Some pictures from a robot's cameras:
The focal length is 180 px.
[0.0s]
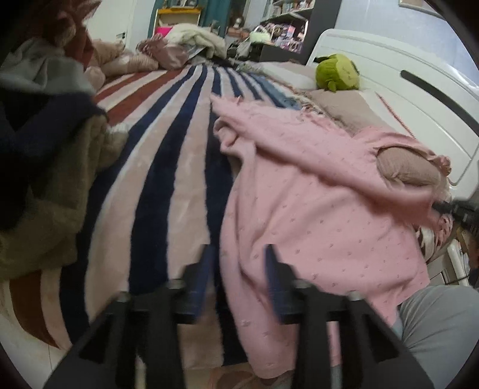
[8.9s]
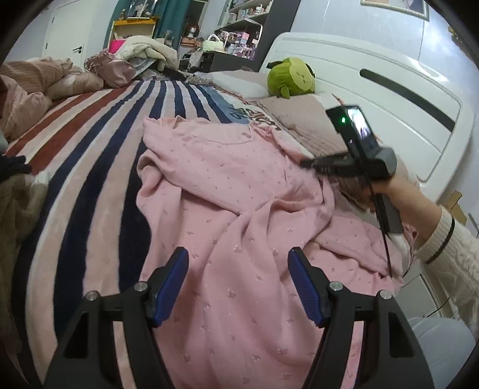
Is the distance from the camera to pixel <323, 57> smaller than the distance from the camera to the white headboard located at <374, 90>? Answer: No
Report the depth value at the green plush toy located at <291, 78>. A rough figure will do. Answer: 26 inches
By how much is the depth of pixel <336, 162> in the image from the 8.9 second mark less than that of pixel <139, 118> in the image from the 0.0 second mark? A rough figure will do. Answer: 3 inches
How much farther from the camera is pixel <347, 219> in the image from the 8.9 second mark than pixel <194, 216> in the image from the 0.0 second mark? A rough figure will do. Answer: 3 inches
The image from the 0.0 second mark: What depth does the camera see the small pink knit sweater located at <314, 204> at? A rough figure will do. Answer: 8 inches
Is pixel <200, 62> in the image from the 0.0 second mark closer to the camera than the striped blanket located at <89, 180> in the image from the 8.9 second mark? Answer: No
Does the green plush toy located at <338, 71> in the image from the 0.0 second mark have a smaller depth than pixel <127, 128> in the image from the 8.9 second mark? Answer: No
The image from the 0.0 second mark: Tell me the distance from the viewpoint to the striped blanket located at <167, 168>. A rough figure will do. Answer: 8 inches
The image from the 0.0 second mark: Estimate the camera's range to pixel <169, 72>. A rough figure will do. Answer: 28 inches
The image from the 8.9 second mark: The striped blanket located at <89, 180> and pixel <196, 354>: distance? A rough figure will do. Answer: 10 inches
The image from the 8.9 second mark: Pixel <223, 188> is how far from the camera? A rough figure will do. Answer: 9 inches
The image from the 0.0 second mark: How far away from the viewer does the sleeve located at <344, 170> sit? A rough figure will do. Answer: 10 inches
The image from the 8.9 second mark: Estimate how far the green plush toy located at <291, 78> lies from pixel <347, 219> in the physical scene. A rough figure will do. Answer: 28 inches
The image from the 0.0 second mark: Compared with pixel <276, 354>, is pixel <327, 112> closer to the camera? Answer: No
